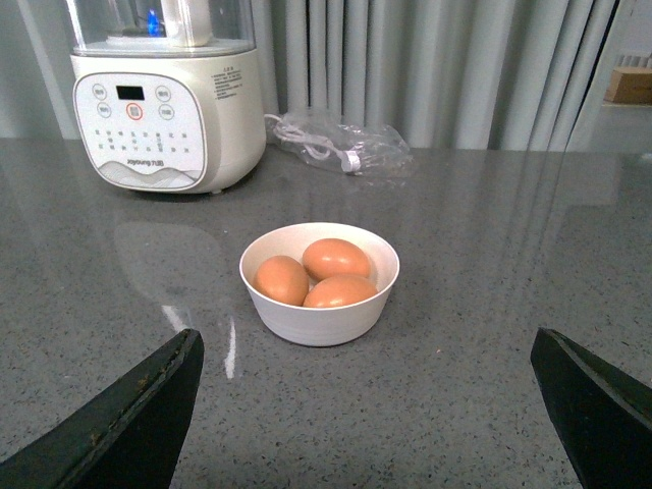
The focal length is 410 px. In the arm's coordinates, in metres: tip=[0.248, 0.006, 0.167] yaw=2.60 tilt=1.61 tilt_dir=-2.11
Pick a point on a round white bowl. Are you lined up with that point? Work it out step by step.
Round white bowl: at (321, 321)
Spot straight below the gripper: below the image
Offset right in the image ≈ -0.013 m
Offset up in the image ≈ 0.131 m
Image right, in the arm's axes = (cos(yaw), sin(yaw)) = (cos(2.60), sin(2.60)) = (-0.857, 0.516)
Image up, in the arm's axes = (-sin(yaw), cos(yaw)) = (-0.516, -0.857)
Move = offset right × image right + offset up × image up = -0.013 × (-0.857, 0.516) + 0.131 × (-0.516, -0.857) = (-0.056, -0.119) m
Target = tip + move = (0.248, 0.006) + (-0.056, -0.119) = (0.192, -0.113) m
Distance to move = √((-0.056)² + (-0.119)²) = 0.132 m
Lined up (within 0.02 m)? 0.132 ≥ 0.02, so no
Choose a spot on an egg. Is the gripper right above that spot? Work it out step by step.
Egg: at (335, 260)
Spot straight below the gripper: below the image
Offset right in the image ≈ -0.003 m
Offset up in the image ≈ 0.201 m
Image right, in the arm's axes = (cos(yaw), sin(yaw)) = (cos(2.60), sin(2.60)) = (-0.857, 0.516)
Image up, in the arm's axes = (-sin(yaw), cos(yaw)) = (-0.516, -0.857)
Move = offset right × image right + offset up × image up = -0.003 × (-0.857, 0.516) + 0.201 × (-0.516, -0.857) = (-0.101, -0.174) m
Target = tip + move = (0.248, 0.006) + (-0.101, -0.174) = (0.147, -0.168) m
Distance to move = √((-0.101)² + (-0.174)²) = 0.201 m
Lined up (within 0.02 m)? 0.201 ≥ 0.02, so no
